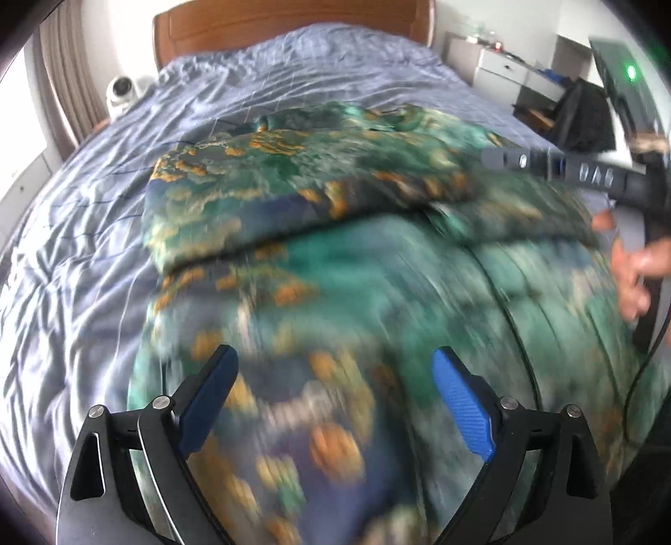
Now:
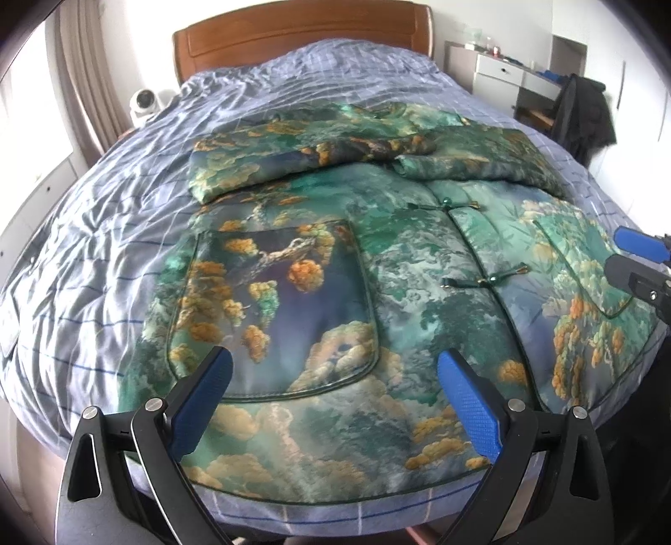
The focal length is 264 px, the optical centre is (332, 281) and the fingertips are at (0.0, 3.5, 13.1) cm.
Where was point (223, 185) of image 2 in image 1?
[190, 252]
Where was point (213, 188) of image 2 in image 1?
[175, 256]
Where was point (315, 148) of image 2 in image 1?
[324, 189]
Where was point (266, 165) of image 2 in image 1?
[252, 221]
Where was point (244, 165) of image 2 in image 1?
[218, 219]
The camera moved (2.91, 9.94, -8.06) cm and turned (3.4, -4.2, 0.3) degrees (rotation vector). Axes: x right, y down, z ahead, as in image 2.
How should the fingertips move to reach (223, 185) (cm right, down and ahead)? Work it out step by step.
In image 1: (190, 252)
Lens distortion: too large to triangulate
Depth ≈ 27.0 cm
Right of the camera ≈ -12.5 cm
Down from the camera ≈ -11.0 cm
From the fingertips = (right, down, depth) - fingertips = (-12.5, -11.0, 27.0) - (0.0, 3.5, 13.1) = (-12.5, -14.5, 13.9) cm
Between the fingers? no
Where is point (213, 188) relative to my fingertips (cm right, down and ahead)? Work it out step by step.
In image 1: (175, 256)
Lens distortion: too large to triangulate
Depth ≈ 26.9 cm
Right of the camera ≈ -13.8 cm
Down from the camera ≈ -10.8 cm
From the fingertips = (right, down, depth) - fingertips = (-13.8, -10.8, 26.9) - (0.0, 3.5, 13.1) = (-13.8, -14.3, 13.8) cm
Between the fingers? no
